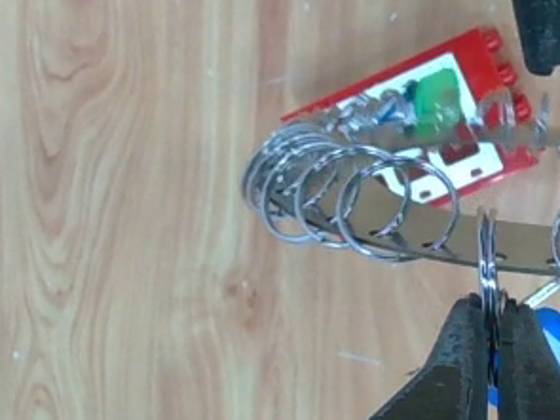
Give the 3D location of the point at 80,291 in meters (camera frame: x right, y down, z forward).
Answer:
(-0.098, 0.042, 0.463)

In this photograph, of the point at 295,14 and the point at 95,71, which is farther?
the point at 95,71

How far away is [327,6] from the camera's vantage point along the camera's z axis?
0.385m

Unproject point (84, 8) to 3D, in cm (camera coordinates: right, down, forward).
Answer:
(-8.8, -9.5, 42.3)

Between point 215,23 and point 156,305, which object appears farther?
point 156,305

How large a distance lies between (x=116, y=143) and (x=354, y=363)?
160 mm

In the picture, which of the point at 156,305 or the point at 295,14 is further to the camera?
the point at 156,305

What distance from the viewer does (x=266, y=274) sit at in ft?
1.405

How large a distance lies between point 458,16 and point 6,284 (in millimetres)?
273

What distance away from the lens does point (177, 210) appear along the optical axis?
435 millimetres

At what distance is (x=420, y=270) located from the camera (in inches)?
15.84

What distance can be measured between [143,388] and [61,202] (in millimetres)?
106

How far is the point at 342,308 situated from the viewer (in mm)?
420

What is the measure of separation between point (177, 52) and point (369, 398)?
19.5 centimetres

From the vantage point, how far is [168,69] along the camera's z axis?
41.7 cm

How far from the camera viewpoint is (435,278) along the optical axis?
0.401 m

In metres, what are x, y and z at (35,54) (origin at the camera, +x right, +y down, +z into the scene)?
(-0.112, -0.075, 0.437)

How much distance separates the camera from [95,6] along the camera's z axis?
16.59 inches

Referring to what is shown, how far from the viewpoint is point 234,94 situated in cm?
41.0

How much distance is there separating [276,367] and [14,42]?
20.2cm

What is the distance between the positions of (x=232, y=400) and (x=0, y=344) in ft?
0.417
